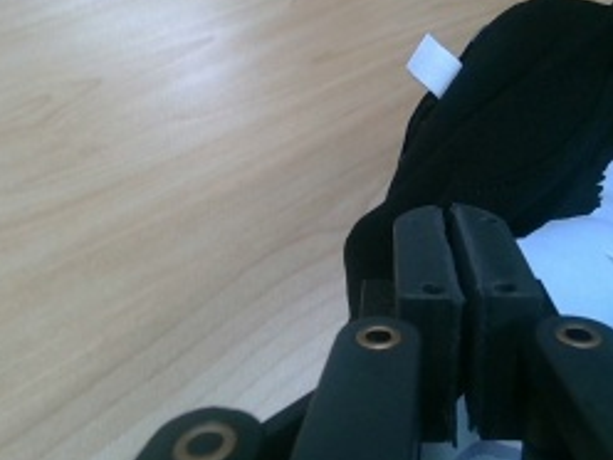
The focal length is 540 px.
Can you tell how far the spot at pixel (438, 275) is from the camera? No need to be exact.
about 8 centimeters
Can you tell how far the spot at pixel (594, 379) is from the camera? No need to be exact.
about 6 centimeters
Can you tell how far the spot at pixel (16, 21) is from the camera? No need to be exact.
about 34 centimeters
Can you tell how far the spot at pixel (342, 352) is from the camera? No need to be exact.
about 7 centimeters
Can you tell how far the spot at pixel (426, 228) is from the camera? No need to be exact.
about 9 centimeters
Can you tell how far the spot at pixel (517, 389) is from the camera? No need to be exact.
about 7 centimeters
